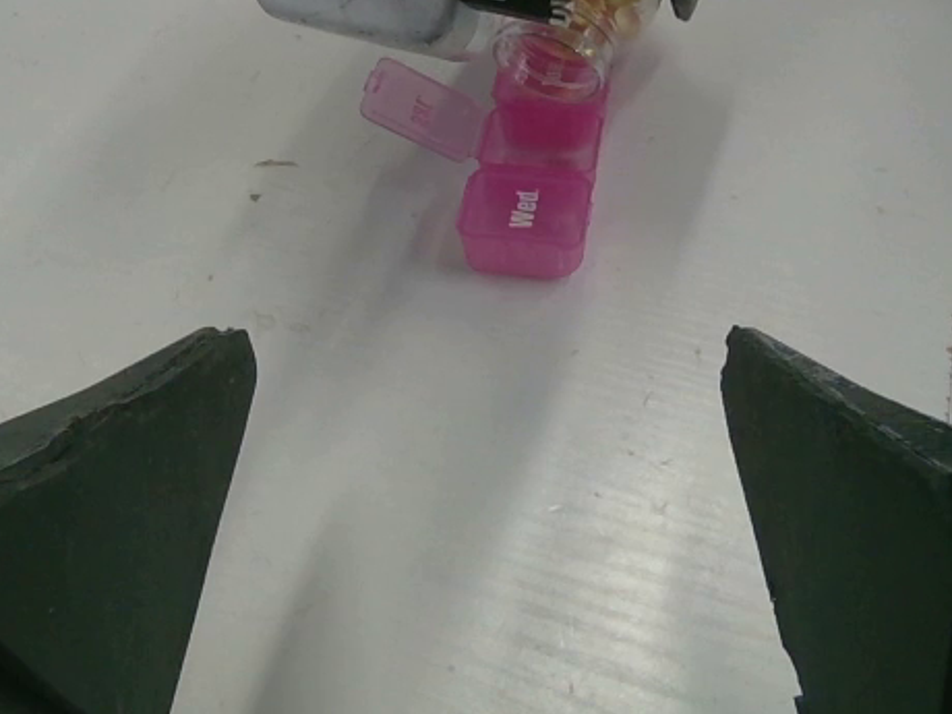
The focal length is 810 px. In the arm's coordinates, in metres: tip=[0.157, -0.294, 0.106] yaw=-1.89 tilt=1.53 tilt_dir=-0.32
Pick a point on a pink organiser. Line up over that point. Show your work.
Pink organiser: at (524, 220)
Spot straight below the gripper: (514, 514)
Gap right in the image ≈ 0.006 m
Gap up in the image ≈ 0.081 m
Image right, in the arm's axes = (cos(yaw), sin(yaw)) = (cos(-1.89), sin(-1.89)) = (-0.314, -0.949)
Image up, in the arm's axes = (-sin(yaw), cos(yaw)) = (0.949, -0.314)
Move = gap right * image right + gap up * image up = 0.006 * (-0.314, -0.949) + 0.081 * (0.949, -0.314) = (0.075, -0.031) m
New position = tip + move = (0.157, -0.294) + (0.075, -0.031) = (0.232, -0.325) m
Distance to move = sqrt(0.075^2 + (-0.031)^2) = 0.081 m
Already lined up (within 0.02 m)? 0.081 >= 0.02, so no
